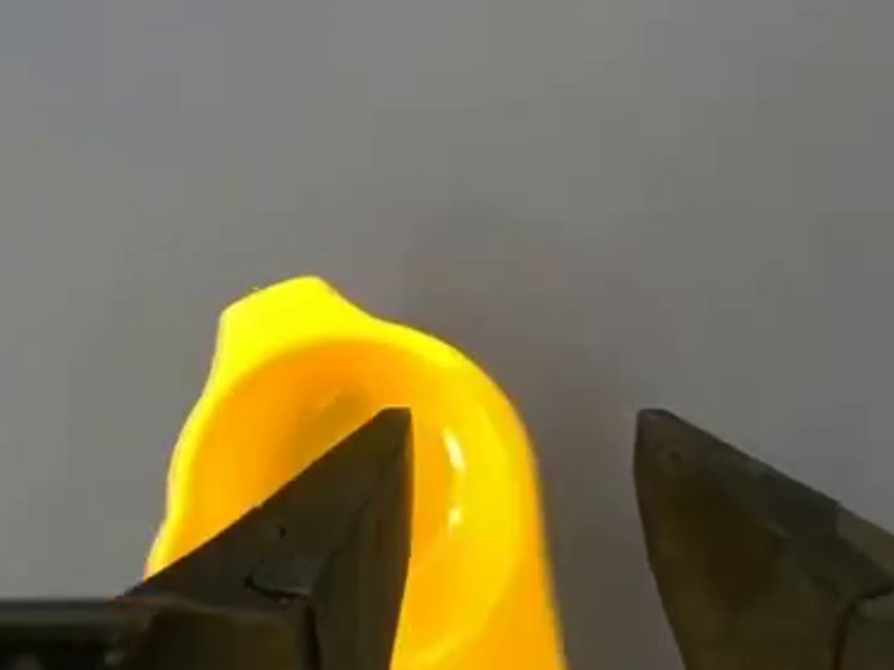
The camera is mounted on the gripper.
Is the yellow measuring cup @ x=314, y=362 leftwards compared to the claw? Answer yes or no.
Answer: Yes.
